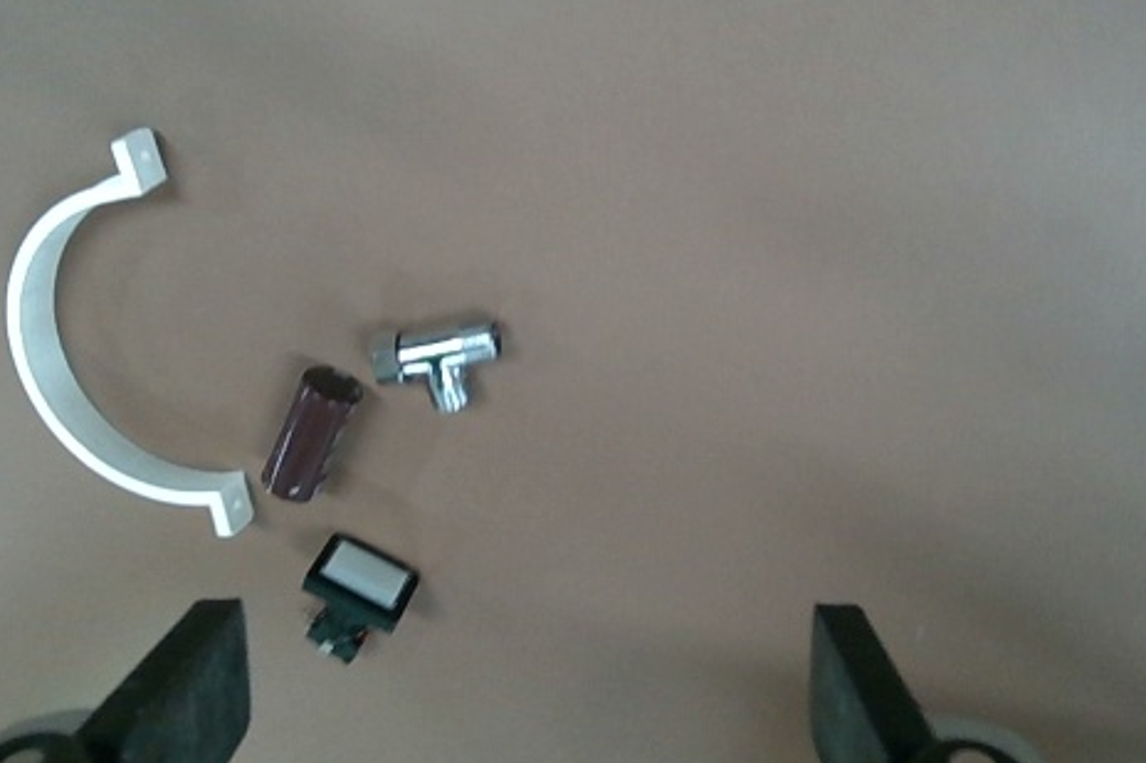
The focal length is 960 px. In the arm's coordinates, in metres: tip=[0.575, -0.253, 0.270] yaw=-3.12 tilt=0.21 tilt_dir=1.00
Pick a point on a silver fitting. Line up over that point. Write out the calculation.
Silver fitting: at (440, 356)
Going straight down, the gripper lands at: (637, 272)
Offset right in the image ≈ -0.088 m
Offset up in the image ≈ -0.035 m
Image right, in the arm's axes = (cos(yaw), sin(yaw)) = (cos(-3.12), sin(-3.12)) = (-1.000, -0.022)
Image up, in the arm's axes = (-sin(yaw), cos(yaw)) = (0.022, -1.000)
Move = offset right × image right + offset up × image up = -0.088 × (-1.000, -0.022) + (-0.035) × (0.022, -1.000) = (0.087, 0.037) m
New position = tip + move = (0.575, -0.253) + (0.087, 0.037) = (0.662, -0.216) m
Length of the move = √(0.087² + 0.037²) = 0.095 m
Already lined up (within 0.02 m)? 0.095 ≥ 0.02, so no
